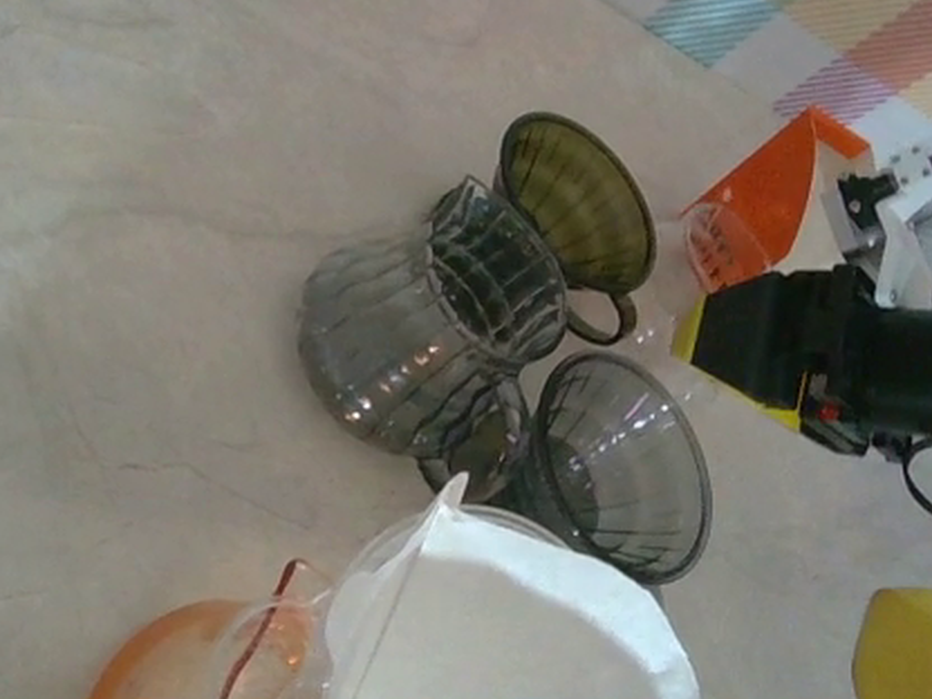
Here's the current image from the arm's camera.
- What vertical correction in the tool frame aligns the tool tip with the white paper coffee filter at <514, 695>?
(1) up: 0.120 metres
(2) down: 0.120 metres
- (2)
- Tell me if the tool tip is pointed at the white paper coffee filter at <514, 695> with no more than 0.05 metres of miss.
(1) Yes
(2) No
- (2)
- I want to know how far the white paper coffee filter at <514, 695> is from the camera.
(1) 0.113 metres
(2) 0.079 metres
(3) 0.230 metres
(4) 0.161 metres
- (3)
